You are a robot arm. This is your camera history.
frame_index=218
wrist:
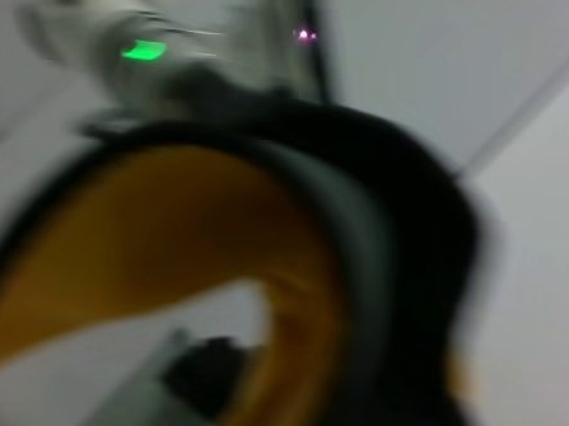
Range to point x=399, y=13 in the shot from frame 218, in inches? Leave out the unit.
33.7
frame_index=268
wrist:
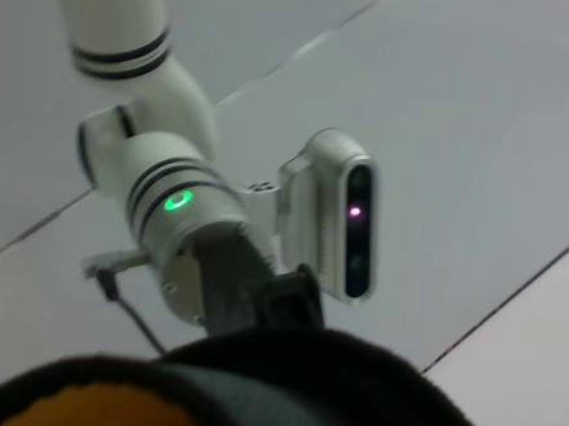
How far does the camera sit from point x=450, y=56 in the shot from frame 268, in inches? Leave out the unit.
32.7
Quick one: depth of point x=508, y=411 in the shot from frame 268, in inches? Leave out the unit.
31.3
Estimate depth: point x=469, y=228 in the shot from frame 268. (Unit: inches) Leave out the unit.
34.6
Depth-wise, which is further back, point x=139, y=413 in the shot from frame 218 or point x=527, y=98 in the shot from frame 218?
point x=527, y=98 in the shot from frame 218
